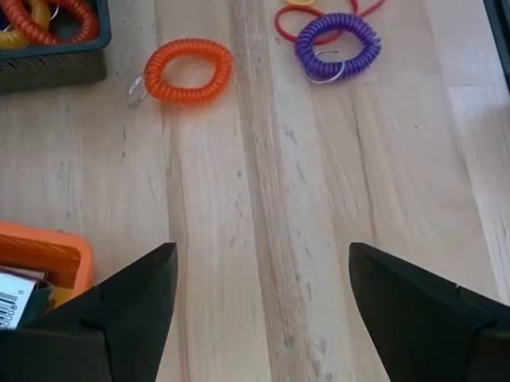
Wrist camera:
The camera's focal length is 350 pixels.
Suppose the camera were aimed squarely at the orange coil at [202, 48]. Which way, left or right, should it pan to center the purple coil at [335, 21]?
right
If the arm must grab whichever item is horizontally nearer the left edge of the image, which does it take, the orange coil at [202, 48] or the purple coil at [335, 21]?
the orange coil
